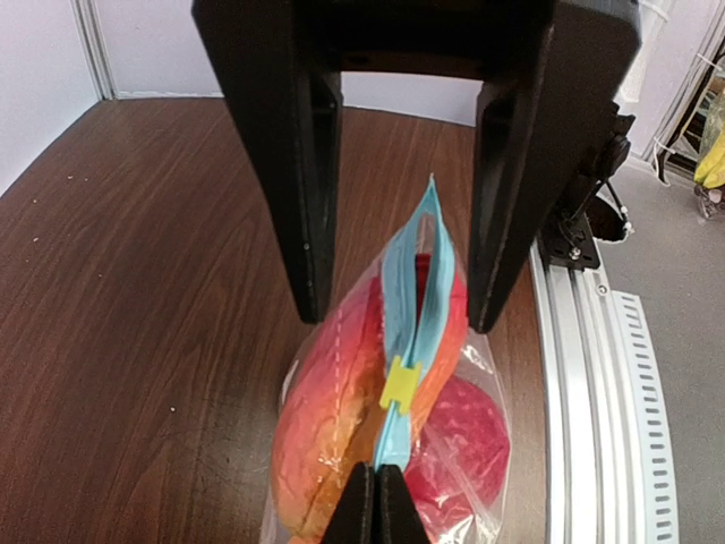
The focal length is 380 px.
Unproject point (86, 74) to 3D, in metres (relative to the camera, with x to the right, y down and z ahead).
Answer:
(-0.520, -0.380, 0.488)

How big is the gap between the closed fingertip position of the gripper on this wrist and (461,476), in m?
0.04

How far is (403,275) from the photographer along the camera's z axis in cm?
11.9

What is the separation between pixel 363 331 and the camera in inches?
4.61

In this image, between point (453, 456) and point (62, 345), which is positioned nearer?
point (453, 456)

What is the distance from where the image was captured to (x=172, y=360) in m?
0.26

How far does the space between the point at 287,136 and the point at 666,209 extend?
0.60 metres

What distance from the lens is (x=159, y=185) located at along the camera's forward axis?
0.38 meters

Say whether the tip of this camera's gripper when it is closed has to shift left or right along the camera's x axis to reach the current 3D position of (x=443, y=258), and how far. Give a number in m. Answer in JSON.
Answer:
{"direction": "right", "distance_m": 0.021}

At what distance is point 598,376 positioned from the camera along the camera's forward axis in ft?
0.92

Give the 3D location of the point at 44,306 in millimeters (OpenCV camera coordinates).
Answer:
(-314, 22, 273)

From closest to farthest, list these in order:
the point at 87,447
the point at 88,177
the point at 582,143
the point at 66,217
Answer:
1. the point at 582,143
2. the point at 87,447
3. the point at 66,217
4. the point at 88,177

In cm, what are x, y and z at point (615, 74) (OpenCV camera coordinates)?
(4.6, -3.9, 5.4)

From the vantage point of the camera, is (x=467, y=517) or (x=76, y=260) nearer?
(x=467, y=517)

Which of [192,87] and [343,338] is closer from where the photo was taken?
[343,338]

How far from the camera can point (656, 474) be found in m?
0.23

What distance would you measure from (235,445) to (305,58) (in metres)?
0.24

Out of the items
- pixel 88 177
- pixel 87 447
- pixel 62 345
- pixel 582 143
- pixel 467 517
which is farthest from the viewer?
pixel 88 177

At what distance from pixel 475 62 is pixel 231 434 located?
0.25 meters

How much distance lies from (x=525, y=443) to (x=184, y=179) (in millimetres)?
426

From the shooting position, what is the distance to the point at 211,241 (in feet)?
1.10

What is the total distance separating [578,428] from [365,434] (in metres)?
0.23

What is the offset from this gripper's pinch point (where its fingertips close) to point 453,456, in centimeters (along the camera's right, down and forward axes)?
(2.8, 0.8, 3.1)

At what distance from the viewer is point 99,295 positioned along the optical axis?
28.8cm

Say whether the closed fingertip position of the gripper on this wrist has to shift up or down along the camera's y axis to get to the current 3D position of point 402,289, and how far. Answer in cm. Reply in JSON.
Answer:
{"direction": "up", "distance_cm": 5.1}

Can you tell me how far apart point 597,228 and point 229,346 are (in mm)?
409

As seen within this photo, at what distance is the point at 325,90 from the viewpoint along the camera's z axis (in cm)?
8.7
